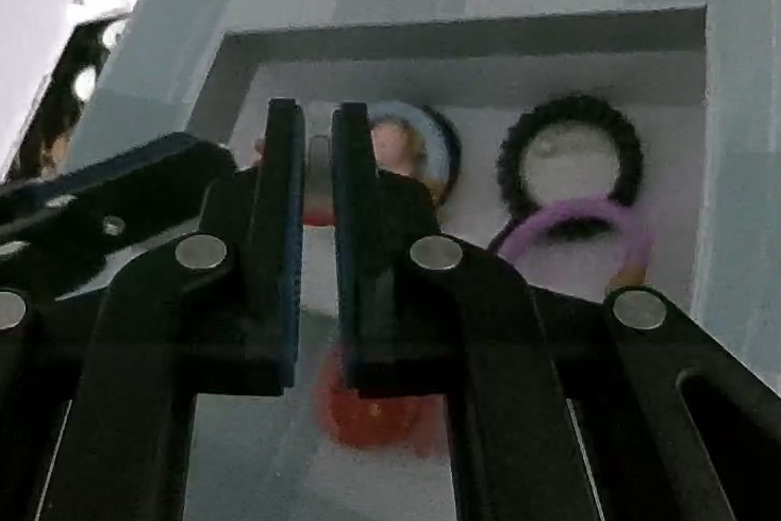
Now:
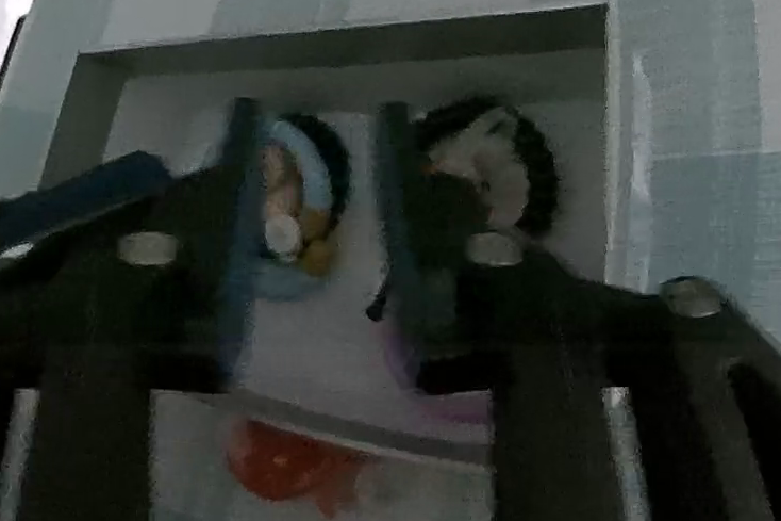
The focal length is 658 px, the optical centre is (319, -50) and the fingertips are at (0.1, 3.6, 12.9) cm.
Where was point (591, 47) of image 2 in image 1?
[686, 49]
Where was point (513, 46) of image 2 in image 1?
[624, 41]
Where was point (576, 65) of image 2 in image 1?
[667, 67]
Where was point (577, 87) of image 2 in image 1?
[665, 87]
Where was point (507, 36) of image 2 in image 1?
[622, 31]
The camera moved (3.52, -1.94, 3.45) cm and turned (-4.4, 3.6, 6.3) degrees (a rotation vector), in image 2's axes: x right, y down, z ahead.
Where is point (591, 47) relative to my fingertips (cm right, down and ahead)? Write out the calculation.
Match in image 1: (686, 49)
Lens distortion: noticeable, but triangulation still works here
With the camera's turn undone = (686, 49) rotated by (4.4, -3.6, -6.3) degrees = (637, -41)
Shift in y = -41 - 47 = -88 px
Pixels from centre = -41 - (-50) = 9 px
Depth = (focal length × move down - pixels from centre × move ahead) / shift = (658 × (-1.94) - 9 × 3.45) / (-88) = (-1276.52 - 31.05) / (-88) = -1307.57 / (-88) = 14.9 cm
Right of the camera ≈ 6.6 cm
Down from the camera ≈ 2.3 cm
Offset = (right, down, depth) - fingertips = (6.6, 2.3, 14.9) - (0.1, 3.6, 12.9) = (6.5, -1.3, 2.0) cm
Is that point where the fingertips would close? no
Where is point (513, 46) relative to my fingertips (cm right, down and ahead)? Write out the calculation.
Match in image 1: (624, 41)
Lens distortion: noticeable, but triangulation still works here
With the camera's turn undone = (624, 41) rotated by (4.4, -3.6, -6.3) degrees = (579, -42)
Shift in y = -42 - 46 = -88 px
Pixels from centre = -42 - (-50) = 8 px
Depth = (focal length × move down - pixels from centre × move ahead) / shift = (658 × (-1.94) - 8 × 3.45) / (-88) = (-1276.52 - 27.6) / (-88) = -1304.12 / (-88) = 14.8 cm
Right of the camera ≈ 4.6 cm
Down from the camera ≈ 2.2 cm
Offset = (right, down, depth) - fingertips = (4.6, 2.2, 14.8) - (0.1, 3.6, 12.9) = (4.5, -1.4, 1.9) cm
Is that point where the fingertips would close? no
